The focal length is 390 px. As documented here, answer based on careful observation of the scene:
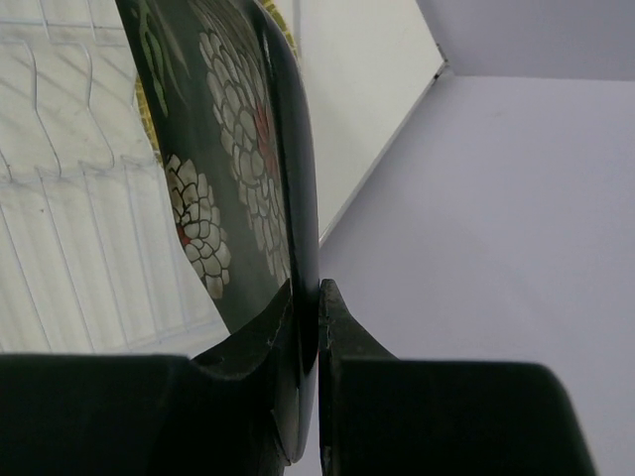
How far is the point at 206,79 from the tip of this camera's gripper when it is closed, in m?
0.10

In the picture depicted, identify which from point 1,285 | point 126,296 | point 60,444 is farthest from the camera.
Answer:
point 126,296

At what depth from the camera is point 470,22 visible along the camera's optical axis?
484 mm

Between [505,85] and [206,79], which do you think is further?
[505,85]

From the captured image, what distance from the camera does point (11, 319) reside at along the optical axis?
337mm

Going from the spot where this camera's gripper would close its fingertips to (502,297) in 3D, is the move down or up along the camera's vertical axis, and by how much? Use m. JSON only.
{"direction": "down", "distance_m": 0.045}

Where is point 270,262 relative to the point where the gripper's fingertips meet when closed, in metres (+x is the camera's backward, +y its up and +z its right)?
(-0.029, 0.006, -0.020)

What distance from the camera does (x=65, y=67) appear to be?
0.30 m

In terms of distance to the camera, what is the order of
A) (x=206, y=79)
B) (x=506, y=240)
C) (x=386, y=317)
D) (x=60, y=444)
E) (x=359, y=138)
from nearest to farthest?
(x=60, y=444)
(x=206, y=79)
(x=506, y=240)
(x=386, y=317)
(x=359, y=138)

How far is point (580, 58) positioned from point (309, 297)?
48.7 centimetres

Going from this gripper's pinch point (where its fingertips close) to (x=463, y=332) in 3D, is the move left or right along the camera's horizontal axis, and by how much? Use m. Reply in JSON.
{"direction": "right", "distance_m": 0.150}

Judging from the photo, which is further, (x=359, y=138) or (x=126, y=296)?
(x=359, y=138)

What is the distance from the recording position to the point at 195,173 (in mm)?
214

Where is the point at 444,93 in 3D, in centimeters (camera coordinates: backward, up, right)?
(-57.8, 21.2, 17.8)

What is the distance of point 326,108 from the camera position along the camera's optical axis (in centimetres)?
46.2

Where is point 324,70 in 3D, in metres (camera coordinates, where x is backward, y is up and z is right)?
(-0.442, 0.188, -0.001)

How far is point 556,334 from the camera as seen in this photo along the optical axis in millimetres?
360

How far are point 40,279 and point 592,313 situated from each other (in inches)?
19.52

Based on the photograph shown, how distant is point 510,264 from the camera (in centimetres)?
41.3

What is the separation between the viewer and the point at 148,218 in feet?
1.24

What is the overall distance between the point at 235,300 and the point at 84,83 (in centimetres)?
23.1

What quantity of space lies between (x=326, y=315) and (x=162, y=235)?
33.6 cm

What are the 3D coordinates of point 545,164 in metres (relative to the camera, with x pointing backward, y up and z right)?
(-0.442, 0.082, 0.251)

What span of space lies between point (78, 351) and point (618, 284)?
515 mm

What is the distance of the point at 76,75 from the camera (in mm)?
307

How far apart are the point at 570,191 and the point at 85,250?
0.49 m

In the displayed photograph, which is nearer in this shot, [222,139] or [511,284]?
[222,139]
